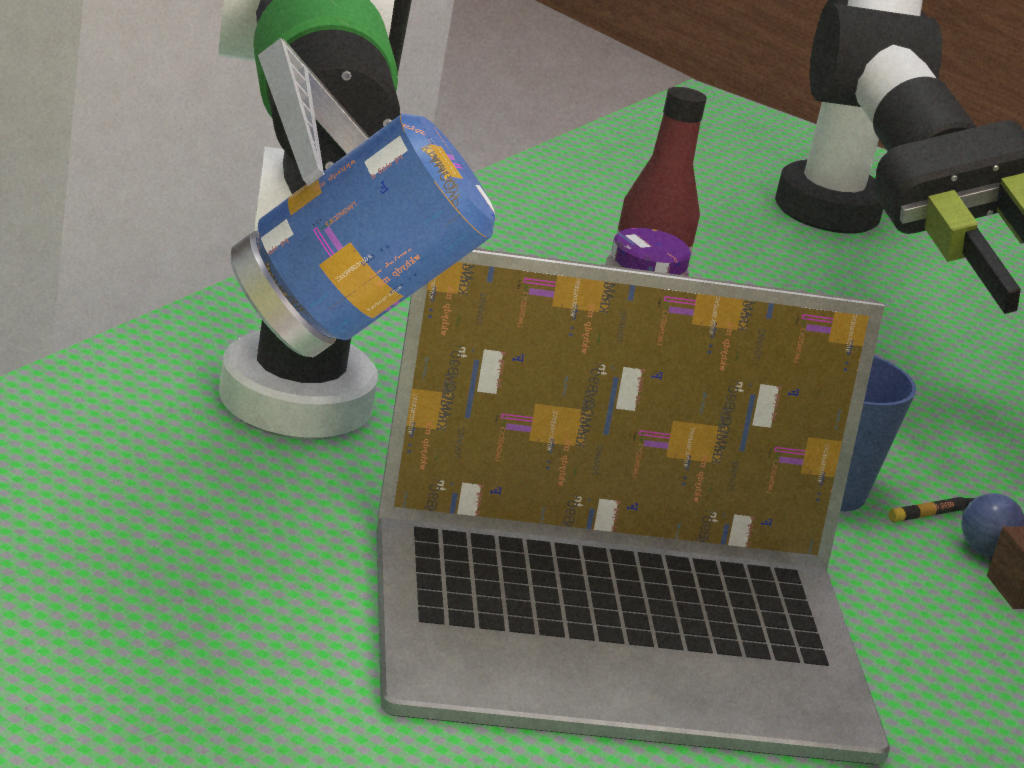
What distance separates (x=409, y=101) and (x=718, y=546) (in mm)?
1819

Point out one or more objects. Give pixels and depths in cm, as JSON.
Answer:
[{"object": "laptop", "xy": [624, 508], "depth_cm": 147.0}, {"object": "ball", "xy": [989, 520], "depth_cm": 155.3}]

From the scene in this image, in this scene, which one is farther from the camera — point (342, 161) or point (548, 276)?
point (548, 276)

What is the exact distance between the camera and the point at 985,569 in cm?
156.0

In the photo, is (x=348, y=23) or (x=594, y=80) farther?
(x=594, y=80)

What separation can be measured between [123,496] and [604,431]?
320 mm

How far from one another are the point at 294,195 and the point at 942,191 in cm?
78.1

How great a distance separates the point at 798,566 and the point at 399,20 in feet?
1.498

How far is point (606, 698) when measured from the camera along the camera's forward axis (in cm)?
131.6

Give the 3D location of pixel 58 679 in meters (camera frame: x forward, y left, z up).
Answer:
(1.259, 0.260, -0.170)

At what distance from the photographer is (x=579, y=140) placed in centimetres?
218.4

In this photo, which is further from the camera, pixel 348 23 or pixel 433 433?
pixel 433 433

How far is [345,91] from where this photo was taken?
110.0 cm

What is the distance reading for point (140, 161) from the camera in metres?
2.697

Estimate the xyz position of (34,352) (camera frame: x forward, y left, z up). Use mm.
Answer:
(2708, 590, 39)

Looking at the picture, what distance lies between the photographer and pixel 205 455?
151.1 centimetres

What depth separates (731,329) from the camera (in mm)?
1439

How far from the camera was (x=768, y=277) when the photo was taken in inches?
77.18
